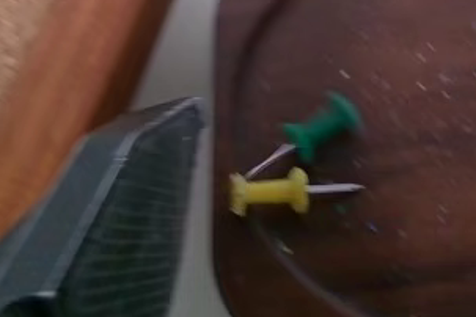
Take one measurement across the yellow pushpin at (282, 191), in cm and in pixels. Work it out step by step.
True size ≈ 2.5 cm
Endpoints: (232, 194), (364, 187)
Size in pixels = √((364 - 232)² + (194 - 187)²) = 132 px
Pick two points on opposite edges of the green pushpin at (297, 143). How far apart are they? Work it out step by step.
True size ≈ 2.5 cm
Endpoints: (249, 178), (352, 104)
Size in pixels = √((352 - 249)² + (178 - 104)²) = 127 px
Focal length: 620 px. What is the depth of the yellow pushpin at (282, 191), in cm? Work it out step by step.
Distance from the camera = focal length · true size / size in pixels = 620 · 2.5 / 132 = 11.7 cm
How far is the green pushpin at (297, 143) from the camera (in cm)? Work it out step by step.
Distance from the camera = focal length · true size / size in pixels = 620 · 2.5 / 127 = 12.2 cm
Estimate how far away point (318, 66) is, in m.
0.128
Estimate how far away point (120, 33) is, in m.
0.124
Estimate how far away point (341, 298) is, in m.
0.105
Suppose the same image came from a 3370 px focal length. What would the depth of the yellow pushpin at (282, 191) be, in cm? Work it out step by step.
Distance from the camera = focal length · true size / size in pixels = 3370 · 2.5 / 132 = 63.8 cm
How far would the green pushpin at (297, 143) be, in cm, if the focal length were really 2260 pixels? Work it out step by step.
Distance from the camera = focal length · true size / size in pixels = 2260 · 2.5 / 127 = 44.5 cm
